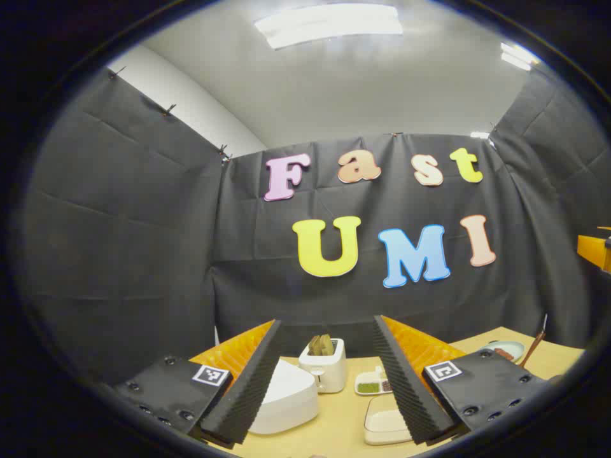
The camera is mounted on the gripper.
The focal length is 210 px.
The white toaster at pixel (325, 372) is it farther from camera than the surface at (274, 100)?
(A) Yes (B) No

(B) No

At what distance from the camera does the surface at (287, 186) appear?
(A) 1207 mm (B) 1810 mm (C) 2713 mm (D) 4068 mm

(A) 1207 mm

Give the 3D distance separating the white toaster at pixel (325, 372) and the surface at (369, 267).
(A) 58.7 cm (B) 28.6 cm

(A) 58.7 cm

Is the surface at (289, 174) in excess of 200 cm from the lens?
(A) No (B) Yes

(A) No

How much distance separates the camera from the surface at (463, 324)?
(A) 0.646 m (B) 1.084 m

(A) 0.646 m

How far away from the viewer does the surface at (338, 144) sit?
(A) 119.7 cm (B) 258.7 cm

(A) 119.7 cm

